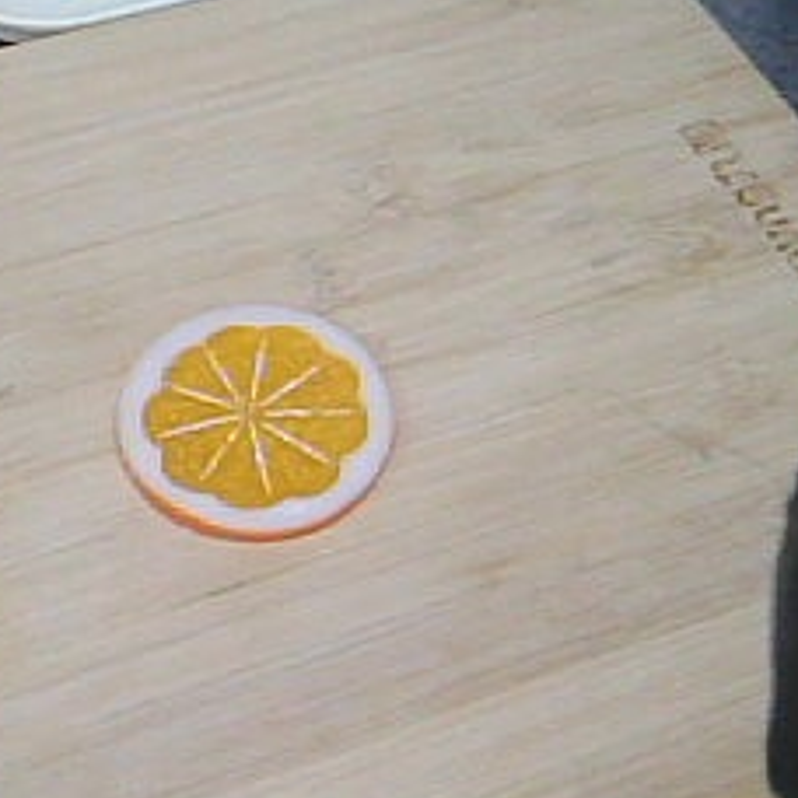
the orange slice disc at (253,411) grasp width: 57 millimeters.
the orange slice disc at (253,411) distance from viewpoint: 352 millimeters.
